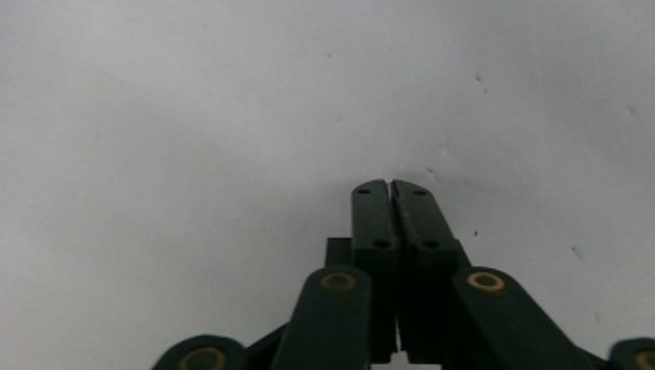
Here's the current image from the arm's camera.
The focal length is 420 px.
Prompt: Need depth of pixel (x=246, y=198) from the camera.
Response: It's 116 mm away.

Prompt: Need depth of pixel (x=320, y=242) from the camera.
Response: It's 116 mm away.

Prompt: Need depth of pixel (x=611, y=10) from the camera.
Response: It's 98 mm away.

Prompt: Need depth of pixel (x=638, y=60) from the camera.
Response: It's 99 mm away.

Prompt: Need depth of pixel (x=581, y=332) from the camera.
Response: It's 113 mm away.

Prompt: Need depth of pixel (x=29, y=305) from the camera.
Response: It's 130 mm away.

